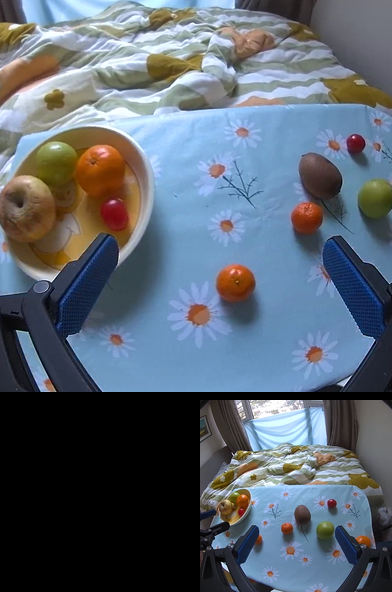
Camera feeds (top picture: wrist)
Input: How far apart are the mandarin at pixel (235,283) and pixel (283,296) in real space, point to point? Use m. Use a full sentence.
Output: The 3D distance between the mandarin at pixel (235,283) and pixel (283,296) comes to 0.064 m.
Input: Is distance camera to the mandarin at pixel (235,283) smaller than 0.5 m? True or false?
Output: true
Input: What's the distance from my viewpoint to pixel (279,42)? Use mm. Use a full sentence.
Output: The camera sees pixel (279,42) at a depth of 787 mm.
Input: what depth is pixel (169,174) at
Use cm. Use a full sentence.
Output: In this image, the depth of pixel (169,174) is roughly 29.6 cm.
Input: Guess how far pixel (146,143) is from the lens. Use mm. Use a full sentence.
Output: The depth of pixel (146,143) is 318 mm.
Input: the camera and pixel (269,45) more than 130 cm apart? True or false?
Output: false
